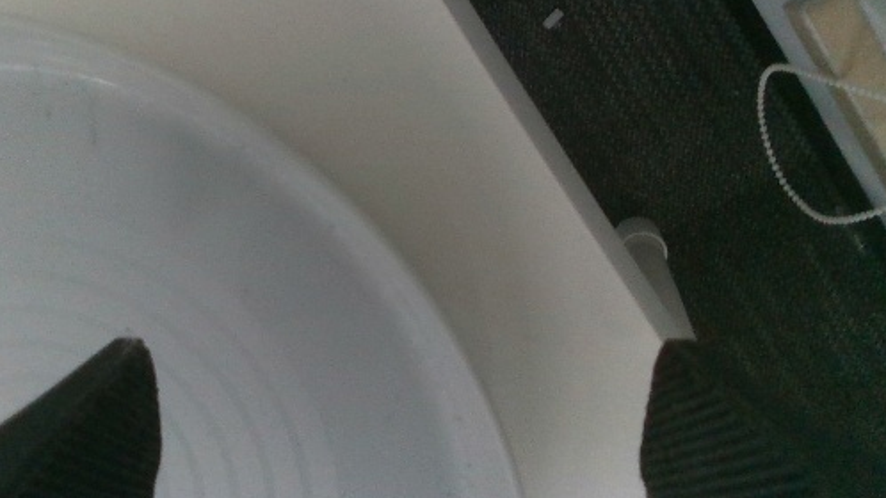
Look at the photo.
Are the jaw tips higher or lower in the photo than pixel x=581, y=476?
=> Higher
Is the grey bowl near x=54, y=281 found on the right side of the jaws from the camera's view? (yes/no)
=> No
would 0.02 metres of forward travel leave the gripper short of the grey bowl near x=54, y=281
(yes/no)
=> Yes
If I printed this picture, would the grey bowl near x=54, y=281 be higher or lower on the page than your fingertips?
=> Higher
